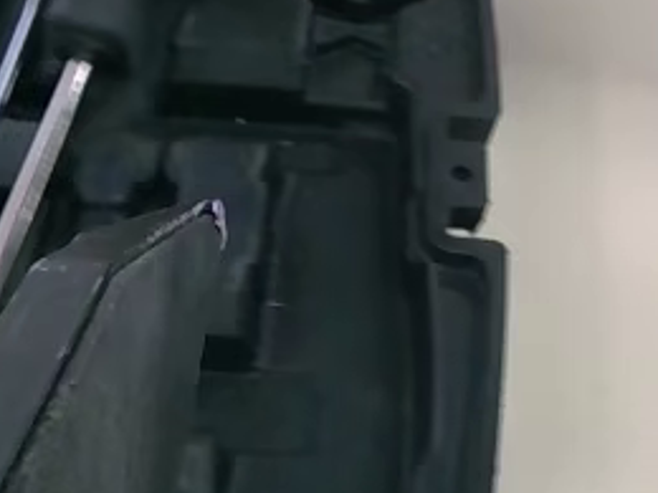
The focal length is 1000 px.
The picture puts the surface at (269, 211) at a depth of 23.9 cm.
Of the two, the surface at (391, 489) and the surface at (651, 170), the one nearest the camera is the surface at (391, 489).
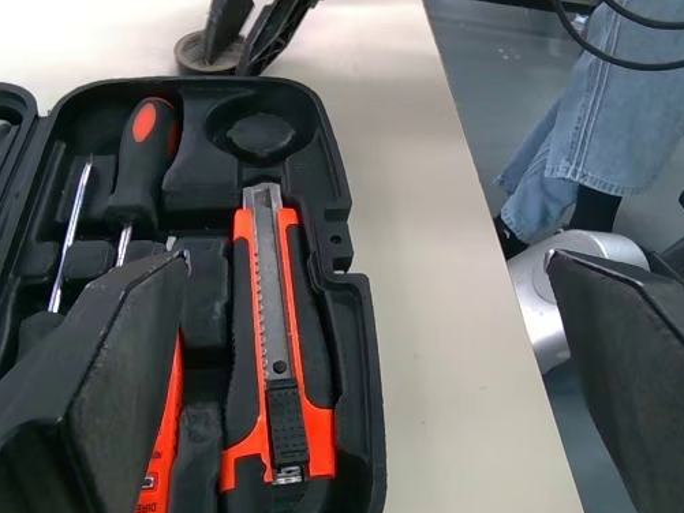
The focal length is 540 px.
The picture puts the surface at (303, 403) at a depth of 19.1 cm.
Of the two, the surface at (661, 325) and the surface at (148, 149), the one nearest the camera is the surface at (661, 325).
